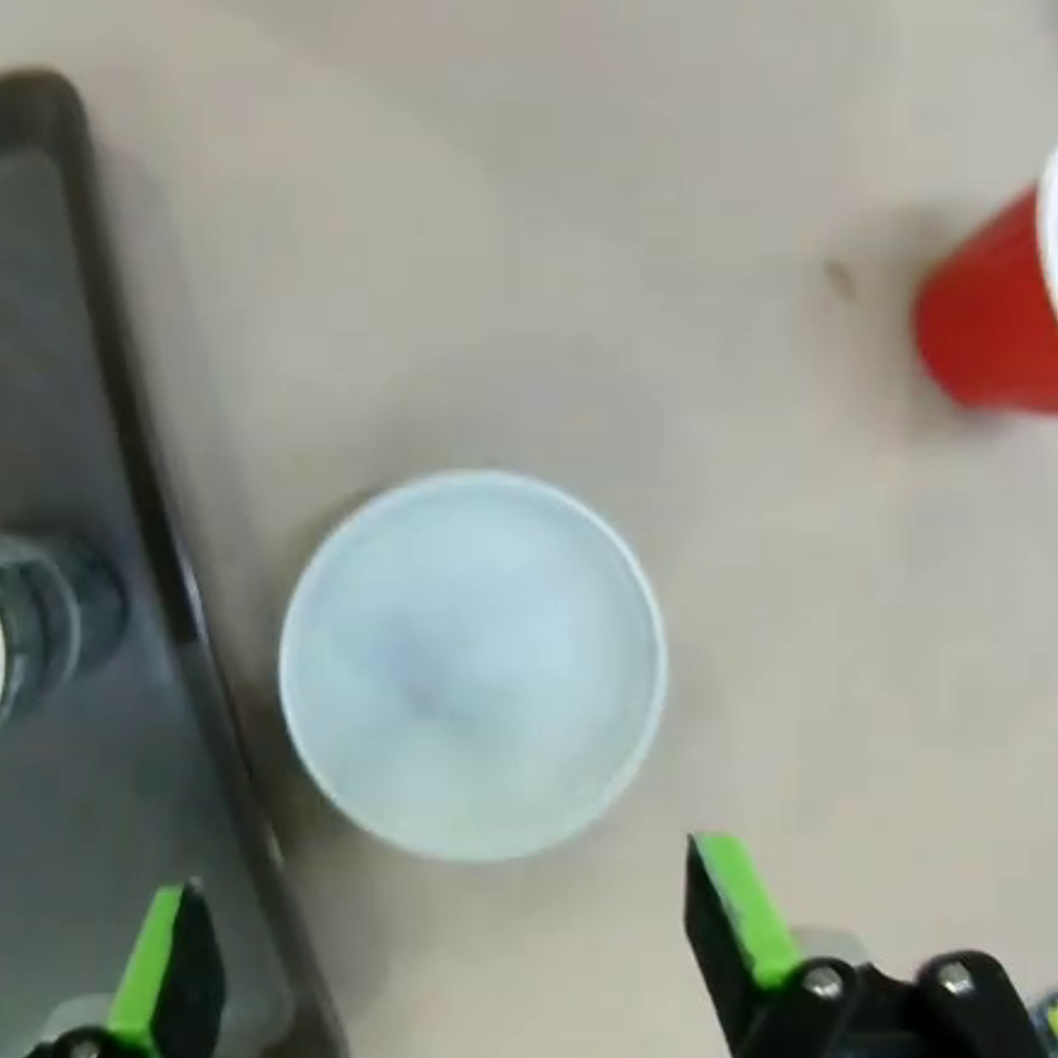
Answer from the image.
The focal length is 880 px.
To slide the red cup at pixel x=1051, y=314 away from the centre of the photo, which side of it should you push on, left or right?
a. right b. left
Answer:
b.
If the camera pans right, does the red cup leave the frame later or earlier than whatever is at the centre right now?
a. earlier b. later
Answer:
b.
